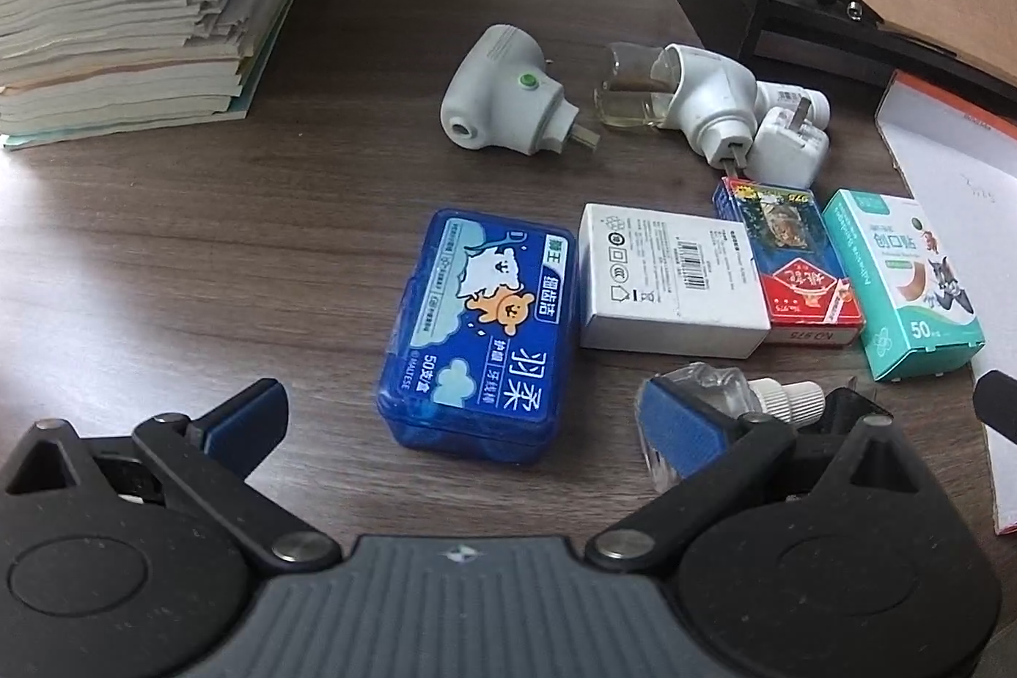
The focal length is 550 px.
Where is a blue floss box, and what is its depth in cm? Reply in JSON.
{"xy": [479, 330], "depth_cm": 17.9}
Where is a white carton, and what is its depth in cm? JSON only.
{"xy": [670, 283], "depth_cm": 20.1}
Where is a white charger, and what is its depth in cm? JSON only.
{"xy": [787, 147], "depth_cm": 24.5}
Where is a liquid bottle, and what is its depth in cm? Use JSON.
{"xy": [634, 109], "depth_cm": 28.3}
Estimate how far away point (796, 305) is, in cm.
20.3
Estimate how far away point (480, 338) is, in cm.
17.7
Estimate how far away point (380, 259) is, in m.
0.237
